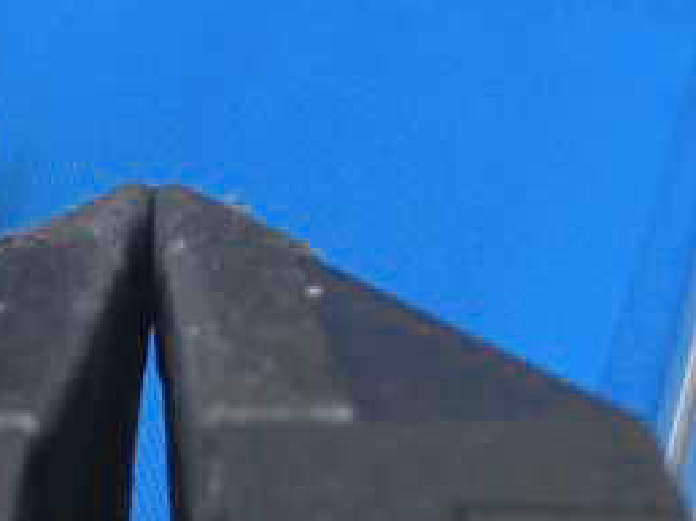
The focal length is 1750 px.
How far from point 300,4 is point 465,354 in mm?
232

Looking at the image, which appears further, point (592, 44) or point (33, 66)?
point (592, 44)

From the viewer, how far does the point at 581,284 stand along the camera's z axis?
0.310m

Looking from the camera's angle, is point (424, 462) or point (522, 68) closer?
point (424, 462)

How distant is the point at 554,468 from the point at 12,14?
0.237 metres

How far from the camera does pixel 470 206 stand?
31.3 centimetres

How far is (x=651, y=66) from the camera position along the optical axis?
1.143 ft

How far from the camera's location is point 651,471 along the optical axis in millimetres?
90

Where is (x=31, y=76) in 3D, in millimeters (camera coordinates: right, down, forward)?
(-55, -32, 302)

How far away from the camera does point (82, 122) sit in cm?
29.9

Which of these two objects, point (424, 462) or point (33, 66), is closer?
point (424, 462)

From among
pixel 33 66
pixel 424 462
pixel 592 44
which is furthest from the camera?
pixel 592 44

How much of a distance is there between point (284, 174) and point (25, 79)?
48 millimetres

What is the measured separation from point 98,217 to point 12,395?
42 millimetres

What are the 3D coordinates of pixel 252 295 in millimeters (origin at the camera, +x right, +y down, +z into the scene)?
(-6, 2, 119)

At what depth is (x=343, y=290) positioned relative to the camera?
0.121 m

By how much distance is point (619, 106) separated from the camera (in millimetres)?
339

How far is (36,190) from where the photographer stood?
11.33 inches

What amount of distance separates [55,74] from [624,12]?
120 mm

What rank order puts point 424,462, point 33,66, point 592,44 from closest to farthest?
point 424,462 → point 33,66 → point 592,44

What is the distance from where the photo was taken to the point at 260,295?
11.9cm

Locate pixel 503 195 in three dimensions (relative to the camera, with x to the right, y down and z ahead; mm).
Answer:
(28, -12, 317)
